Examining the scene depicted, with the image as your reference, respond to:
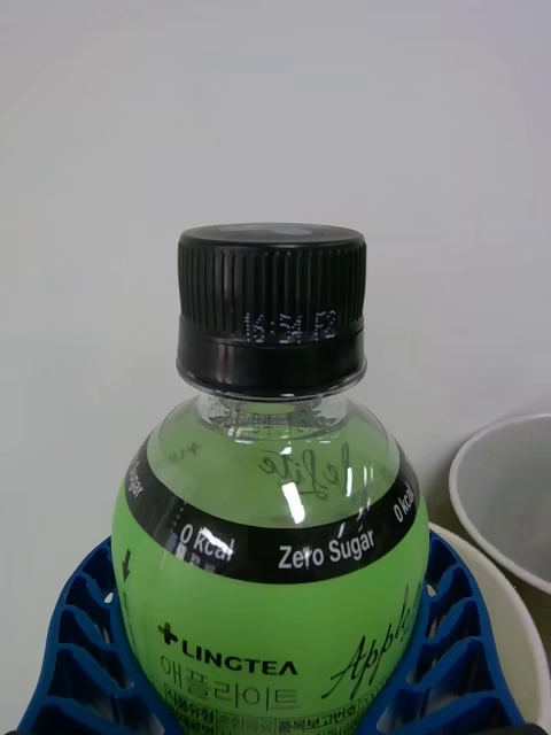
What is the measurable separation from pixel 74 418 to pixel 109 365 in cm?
3.8

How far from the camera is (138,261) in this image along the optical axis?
0.26 m

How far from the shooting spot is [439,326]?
0.36 meters

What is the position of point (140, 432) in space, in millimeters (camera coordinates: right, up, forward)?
(-85, -40, 286)

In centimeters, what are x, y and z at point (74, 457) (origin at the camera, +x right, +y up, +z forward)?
(-12.2, -5.4, 27.5)

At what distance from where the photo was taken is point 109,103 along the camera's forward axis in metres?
0.24

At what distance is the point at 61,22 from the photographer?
221 millimetres

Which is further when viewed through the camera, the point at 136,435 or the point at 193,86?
the point at 136,435

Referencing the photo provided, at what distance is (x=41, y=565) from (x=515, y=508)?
0.42 m

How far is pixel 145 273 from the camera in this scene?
10.26 inches

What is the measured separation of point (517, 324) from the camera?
392mm

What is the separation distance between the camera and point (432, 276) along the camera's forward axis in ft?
1.12

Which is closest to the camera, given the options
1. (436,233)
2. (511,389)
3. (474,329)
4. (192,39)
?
(192,39)

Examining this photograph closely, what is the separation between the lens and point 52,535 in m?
0.28

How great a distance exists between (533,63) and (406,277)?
0.18 meters

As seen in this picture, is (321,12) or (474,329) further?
(474,329)

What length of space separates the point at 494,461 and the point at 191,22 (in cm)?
41.0

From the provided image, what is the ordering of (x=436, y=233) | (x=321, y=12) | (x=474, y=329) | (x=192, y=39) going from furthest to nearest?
(x=474, y=329), (x=436, y=233), (x=321, y=12), (x=192, y=39)

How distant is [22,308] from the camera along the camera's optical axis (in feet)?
0.79

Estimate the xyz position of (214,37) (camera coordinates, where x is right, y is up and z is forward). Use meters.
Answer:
(-0.033, 0.184, 0.247)

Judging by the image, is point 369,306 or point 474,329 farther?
point 474,329

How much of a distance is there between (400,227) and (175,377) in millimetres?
187

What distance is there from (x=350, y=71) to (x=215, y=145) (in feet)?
0.34
